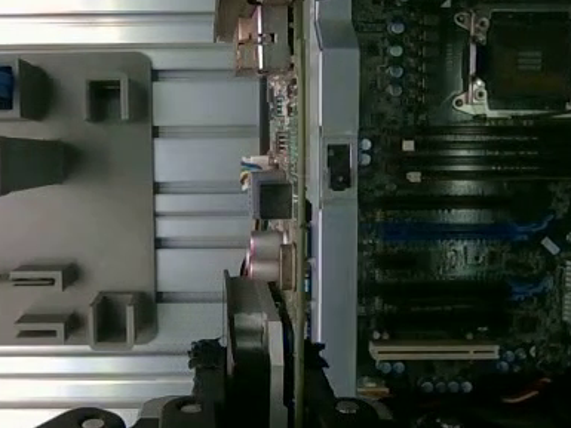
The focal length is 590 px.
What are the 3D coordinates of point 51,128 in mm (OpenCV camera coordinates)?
(-165, -61, 395)

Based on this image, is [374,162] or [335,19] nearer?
[335,19]

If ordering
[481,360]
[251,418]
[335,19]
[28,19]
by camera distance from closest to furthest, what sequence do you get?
[251,418]
[335,19]
[28,19]
[481,360]

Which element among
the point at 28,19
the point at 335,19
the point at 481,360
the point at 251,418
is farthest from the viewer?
the point at 481,360

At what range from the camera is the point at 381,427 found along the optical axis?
0.107 meters

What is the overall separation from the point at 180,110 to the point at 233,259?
0.114 m

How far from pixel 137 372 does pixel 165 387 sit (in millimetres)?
24

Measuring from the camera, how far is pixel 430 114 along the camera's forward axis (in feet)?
1.327

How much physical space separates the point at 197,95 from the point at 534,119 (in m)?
0.231

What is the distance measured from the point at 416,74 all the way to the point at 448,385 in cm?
21.6

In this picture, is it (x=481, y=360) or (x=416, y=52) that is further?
(x=481, y=360)

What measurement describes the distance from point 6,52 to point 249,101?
0.176 meters

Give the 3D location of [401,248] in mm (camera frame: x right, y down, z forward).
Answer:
(79, 23, 414)

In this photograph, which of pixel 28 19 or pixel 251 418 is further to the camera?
pixel 28 19

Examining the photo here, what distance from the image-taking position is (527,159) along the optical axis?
0.415 m

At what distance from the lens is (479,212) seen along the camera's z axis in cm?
41.5

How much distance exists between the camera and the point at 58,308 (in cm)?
41.0

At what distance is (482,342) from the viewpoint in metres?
0.419

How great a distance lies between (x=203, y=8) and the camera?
0.400m

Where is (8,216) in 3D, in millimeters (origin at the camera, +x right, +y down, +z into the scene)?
(-198, 2, 400)

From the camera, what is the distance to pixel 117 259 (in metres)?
0.412

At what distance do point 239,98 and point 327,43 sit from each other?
0.171 m

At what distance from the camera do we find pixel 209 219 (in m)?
0.420
